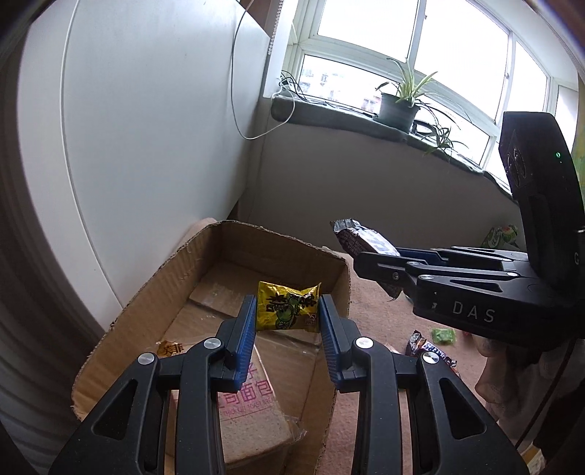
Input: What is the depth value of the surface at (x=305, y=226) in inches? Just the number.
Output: 32.6
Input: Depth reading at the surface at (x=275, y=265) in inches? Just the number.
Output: 10.9
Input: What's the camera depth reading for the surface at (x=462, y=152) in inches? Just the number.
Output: 48.3
